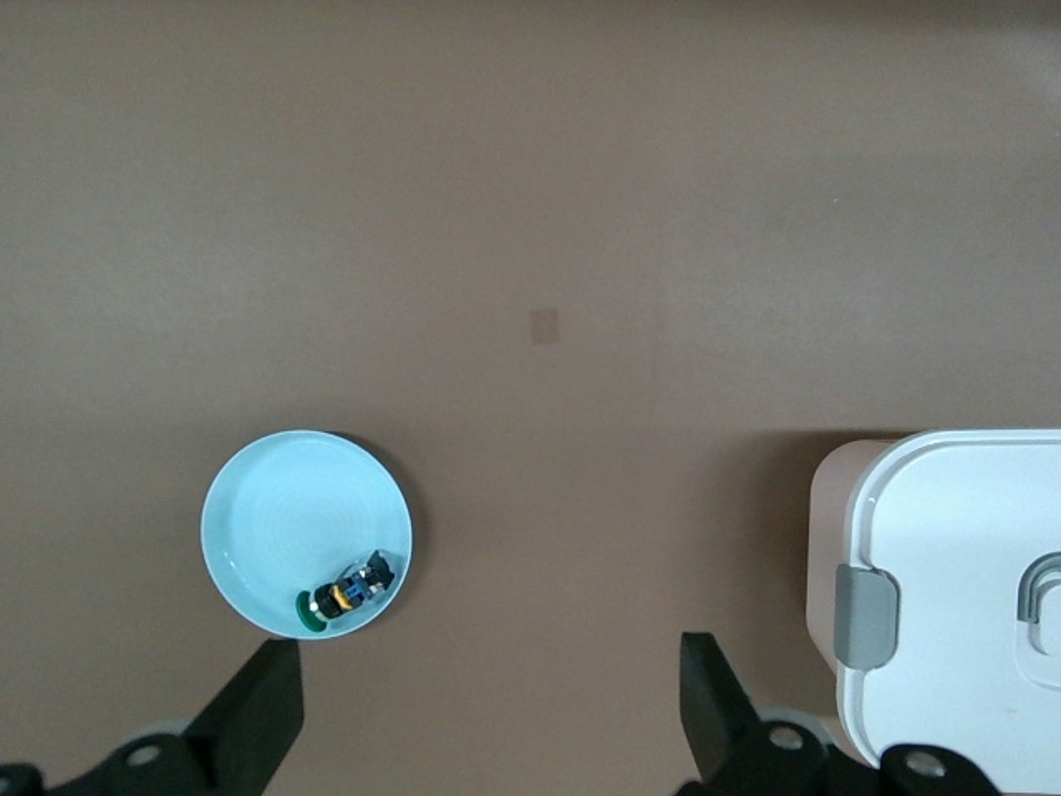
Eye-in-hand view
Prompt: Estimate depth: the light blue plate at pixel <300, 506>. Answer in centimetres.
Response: 56.9 centimetres.

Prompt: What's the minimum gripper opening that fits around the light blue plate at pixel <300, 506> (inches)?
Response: 7.3 inches.

